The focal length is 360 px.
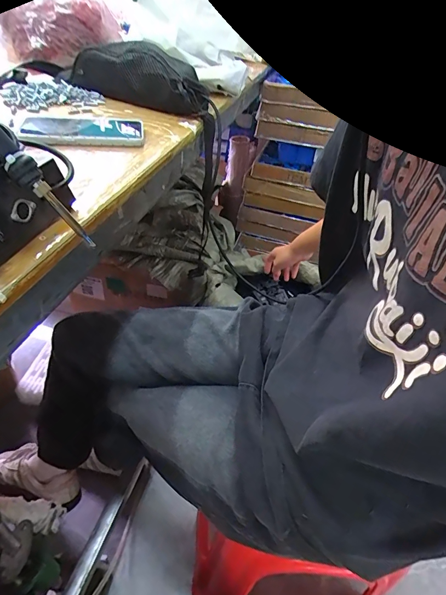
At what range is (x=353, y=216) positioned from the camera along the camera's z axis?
15.19 inches

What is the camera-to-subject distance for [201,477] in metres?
0.46

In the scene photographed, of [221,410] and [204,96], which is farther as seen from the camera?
[204,96]

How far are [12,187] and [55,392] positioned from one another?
16.01 inches

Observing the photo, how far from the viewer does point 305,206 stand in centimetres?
121.0

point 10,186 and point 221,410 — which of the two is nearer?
point 10,186

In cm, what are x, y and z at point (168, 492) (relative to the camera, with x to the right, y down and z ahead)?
(-14.1, 50.5, 93.8)

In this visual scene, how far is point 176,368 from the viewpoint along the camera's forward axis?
0.51m

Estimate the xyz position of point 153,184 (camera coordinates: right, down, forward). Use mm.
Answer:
(-97, -156, 500)

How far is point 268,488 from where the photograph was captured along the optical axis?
386 mm

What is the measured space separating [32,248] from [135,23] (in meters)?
0.70

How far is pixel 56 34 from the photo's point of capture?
2.453 feet

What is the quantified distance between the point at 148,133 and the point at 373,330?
1.467 ft

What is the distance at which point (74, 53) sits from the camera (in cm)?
77.8

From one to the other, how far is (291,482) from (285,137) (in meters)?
0.96

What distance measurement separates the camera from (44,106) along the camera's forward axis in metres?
0.60

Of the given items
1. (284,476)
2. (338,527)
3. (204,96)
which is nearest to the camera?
(338,527)

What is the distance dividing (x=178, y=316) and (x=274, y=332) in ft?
0.49

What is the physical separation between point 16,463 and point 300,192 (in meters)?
1.07

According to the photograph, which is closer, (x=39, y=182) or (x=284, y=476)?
(x=39, y=182)

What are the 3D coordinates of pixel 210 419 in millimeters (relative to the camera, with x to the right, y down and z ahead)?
(-16, 156, 461)

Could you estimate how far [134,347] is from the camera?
0.51 m

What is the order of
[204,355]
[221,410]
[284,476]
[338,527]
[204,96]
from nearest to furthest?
1. [338,527]
2. [284,476]
3. [221,410]
4. [204,355]
5. [204,96]
